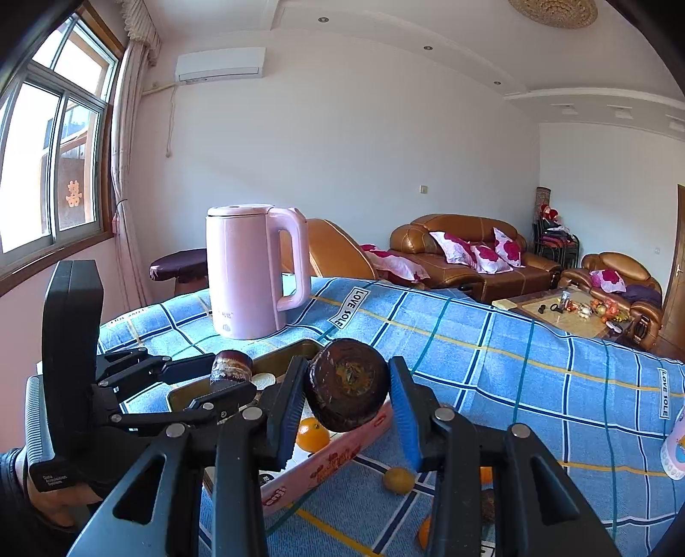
Estimate the round dark brown fruit's real width, not how big it looks in the image.
Answer:
Around 4.0 centimetres
What is the distance between the camera and the round dark brown fruit?
Answer:
Around 10.2 centimetres
